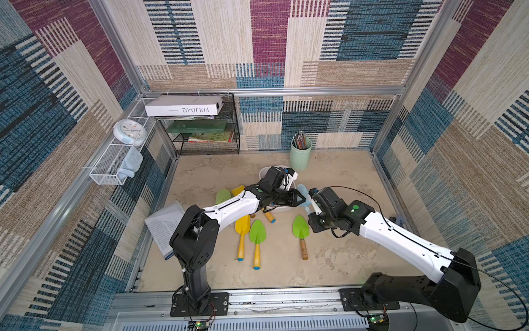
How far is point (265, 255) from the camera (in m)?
0.86
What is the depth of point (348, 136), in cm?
121.0
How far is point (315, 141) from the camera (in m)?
1.23
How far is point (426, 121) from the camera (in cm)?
86.6
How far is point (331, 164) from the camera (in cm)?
117.5
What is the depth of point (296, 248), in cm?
87.8
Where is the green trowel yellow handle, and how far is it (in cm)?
(257, 233), 91.8 cm
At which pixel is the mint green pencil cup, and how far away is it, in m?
(299, 157), 1.080 m
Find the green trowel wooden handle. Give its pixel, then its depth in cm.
(300, 228), 92.4 cm
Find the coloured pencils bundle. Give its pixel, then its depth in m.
(299, 138), 1.047 m
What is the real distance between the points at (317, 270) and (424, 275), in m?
0.43
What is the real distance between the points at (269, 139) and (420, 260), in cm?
91.1
